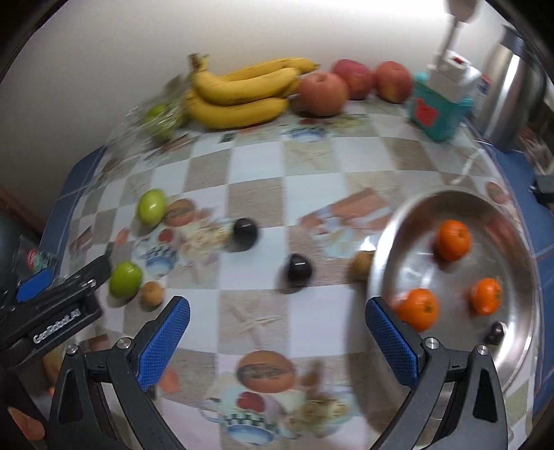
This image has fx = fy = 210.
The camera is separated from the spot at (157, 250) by 227 millimetres.
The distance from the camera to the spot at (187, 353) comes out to 173 millimetres.
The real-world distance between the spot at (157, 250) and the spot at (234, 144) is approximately 174 millimetres.
